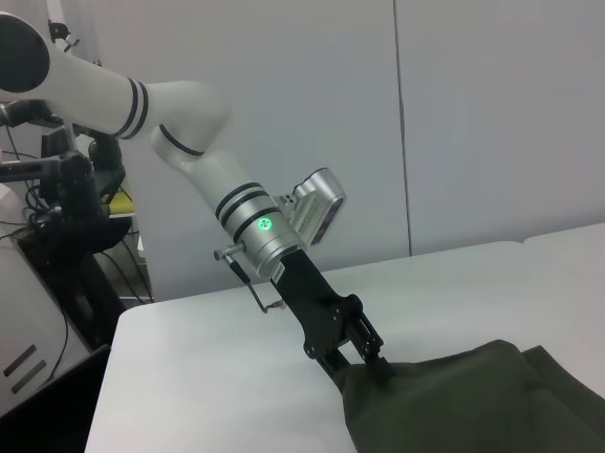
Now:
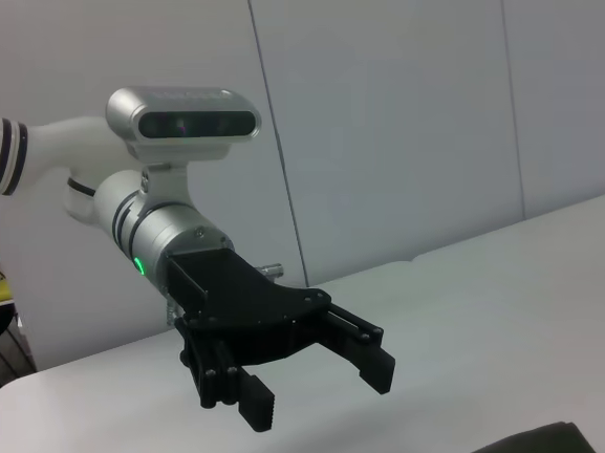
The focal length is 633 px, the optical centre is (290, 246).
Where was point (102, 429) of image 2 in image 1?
[208, 367]
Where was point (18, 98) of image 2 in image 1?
[160, 48]
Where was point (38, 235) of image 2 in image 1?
[166, 178]
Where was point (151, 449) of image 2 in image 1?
[249, 394]
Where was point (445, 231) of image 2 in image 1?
[561, 214]
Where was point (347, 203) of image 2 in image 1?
[462, 177]
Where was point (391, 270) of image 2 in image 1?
[498, 249]
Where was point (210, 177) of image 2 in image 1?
[328, 139]
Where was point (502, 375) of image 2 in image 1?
[595, 384]
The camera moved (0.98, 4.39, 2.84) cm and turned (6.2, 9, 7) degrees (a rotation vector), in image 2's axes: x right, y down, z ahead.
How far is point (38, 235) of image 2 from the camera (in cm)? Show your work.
Match in image 1: (166, 178)
Lens distortion: small
With the camera's turn undone = (166, 178) rotated by (-6.2, -9, -7) degrees = (56, 268)
Shift in y = 268 − 235 = 33 px
Pixels from centre = 268 − 246 = 22 px
Depth = (focal length × move down − pixels from centre × move ahead) / shift = (633 × 4.39 − 22 × 2.84) / 33 = (2778.87 − 62.48) / 33 = 2716.39 / 33 = 82.3 cm
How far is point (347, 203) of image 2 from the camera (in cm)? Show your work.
Match in image 1: (462, 177)
Lens distortion: small
With the camera's turn undone = (462, 177) rotated by (-6.2, -9, -7) degrees = (353, 233)
Shift in y = 233 − 203 = 30 px
Pixels from centre = 233 − 246 = -13 px
Depth = (focal length × move down − pixels from centre × move ahead) / shift = (633 × 4.39 − (-13) × 2.84) / 30 = (2778.87 − (-36.92)) / 30 = 2815.79 / 30 = 93.9 cm
